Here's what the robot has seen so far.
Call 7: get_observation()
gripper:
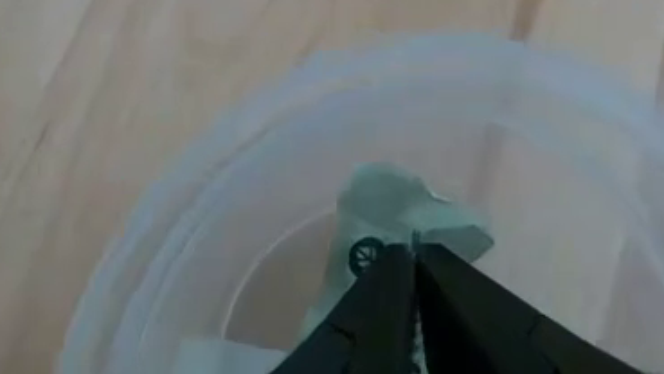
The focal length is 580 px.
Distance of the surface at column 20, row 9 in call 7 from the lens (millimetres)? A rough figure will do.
About 117 mm
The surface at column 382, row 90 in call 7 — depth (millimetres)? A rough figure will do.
About 136 mm
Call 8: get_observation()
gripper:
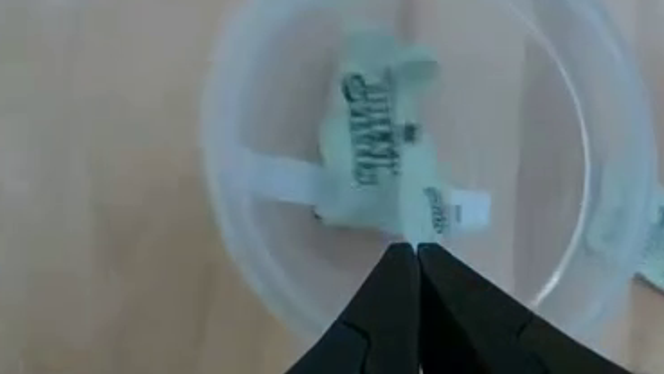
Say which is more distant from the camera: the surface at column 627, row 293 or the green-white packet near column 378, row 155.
The surface at column 627, row 293
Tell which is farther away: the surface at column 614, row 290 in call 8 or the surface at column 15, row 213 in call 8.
The surface at column 614, row 290 in call 8
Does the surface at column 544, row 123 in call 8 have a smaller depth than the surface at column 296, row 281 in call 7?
No
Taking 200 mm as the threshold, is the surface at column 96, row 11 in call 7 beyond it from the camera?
No
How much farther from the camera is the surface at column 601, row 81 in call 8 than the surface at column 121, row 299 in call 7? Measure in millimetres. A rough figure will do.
80 mm
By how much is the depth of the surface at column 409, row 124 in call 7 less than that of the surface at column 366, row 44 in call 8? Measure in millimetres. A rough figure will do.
34 mm
